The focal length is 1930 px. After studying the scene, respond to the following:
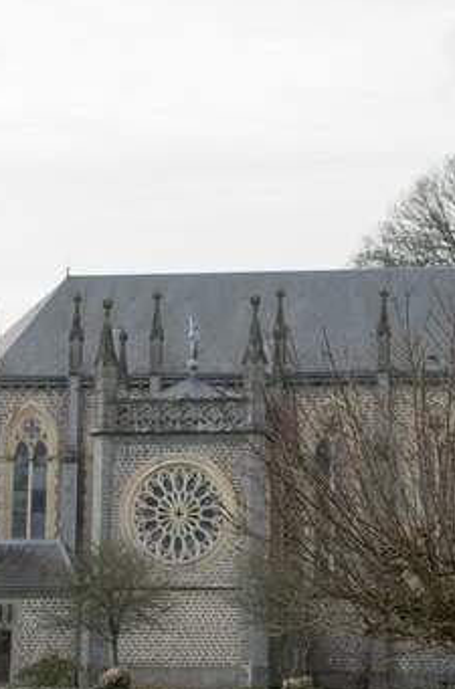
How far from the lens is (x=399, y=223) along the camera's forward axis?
226 feet

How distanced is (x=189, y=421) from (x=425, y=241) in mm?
17626

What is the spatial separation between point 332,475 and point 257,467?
3611 cm

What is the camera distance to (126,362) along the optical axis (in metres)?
55.5

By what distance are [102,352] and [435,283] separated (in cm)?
1047

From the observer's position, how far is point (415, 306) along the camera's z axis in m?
56.5

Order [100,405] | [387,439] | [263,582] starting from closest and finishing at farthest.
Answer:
[387,439] < [263,582] < [100,405]

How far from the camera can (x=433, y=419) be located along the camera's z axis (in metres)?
14.8

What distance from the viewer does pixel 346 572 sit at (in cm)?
1352

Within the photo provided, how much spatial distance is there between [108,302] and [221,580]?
28.0 ft

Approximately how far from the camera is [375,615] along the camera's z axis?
13664mm

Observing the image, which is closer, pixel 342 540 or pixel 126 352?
pixel 342 540

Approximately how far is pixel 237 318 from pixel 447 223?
1115 cm

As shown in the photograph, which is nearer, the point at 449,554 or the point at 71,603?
the point at 449,554

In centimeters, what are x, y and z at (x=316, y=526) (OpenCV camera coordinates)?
(64, 132, 1402)

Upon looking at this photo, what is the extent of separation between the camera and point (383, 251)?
69.2 meters

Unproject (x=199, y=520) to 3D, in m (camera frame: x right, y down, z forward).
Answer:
(-0.76, 4.75, 52.41)

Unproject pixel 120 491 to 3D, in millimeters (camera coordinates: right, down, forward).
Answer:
(-2919, 4023, 52984)

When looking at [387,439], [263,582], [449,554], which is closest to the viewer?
[449,554]

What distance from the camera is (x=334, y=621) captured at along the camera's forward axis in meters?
15.0

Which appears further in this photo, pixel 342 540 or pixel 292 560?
pixel 292 560

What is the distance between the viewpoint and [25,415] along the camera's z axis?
58.0 m

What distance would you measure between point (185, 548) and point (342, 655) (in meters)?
5.49
